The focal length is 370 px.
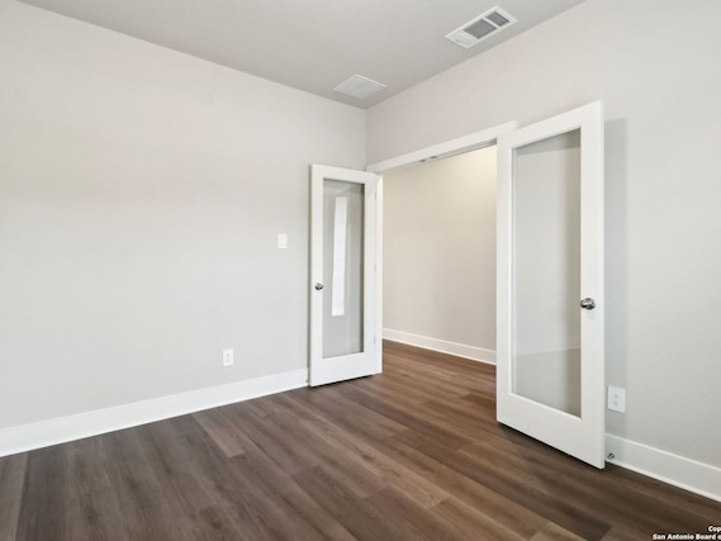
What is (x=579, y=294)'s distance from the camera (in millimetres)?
2341

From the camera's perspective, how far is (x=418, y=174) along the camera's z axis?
5.24 m

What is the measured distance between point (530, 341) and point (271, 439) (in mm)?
1898

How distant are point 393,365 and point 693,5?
12.0 ft

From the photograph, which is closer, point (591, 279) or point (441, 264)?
point (591, 279)

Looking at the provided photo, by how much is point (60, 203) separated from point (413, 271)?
4.00m

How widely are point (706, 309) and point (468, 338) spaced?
276 cm

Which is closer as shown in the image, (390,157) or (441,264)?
(390,157)

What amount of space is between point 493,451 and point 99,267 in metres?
2.88

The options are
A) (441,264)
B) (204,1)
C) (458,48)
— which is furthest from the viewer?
(441,264)

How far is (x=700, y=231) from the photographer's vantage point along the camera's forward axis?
76.1 inches

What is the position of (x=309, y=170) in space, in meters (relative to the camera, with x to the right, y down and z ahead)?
(-0.49, -0.97, 3.59)

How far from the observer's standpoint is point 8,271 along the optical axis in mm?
2272

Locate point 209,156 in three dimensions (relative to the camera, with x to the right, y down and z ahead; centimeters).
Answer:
(-123, -93, 302)

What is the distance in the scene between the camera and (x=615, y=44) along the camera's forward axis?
2.20 metres

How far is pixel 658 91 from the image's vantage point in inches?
80.8

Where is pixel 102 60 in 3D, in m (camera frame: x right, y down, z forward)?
(-1.80, -1.46, 2.56)

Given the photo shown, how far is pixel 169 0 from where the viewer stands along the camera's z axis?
2.27m

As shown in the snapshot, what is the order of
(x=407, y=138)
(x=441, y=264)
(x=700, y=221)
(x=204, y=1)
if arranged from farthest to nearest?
(x=441, y=264) → (x=407, y=138) → (x=204, y=1) → (x=700, y=221)

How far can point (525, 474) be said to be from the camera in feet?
6.79

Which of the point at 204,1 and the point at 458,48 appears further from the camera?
the point at 458,48

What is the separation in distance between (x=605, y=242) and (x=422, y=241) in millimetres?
3018

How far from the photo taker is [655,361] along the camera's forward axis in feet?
6.81
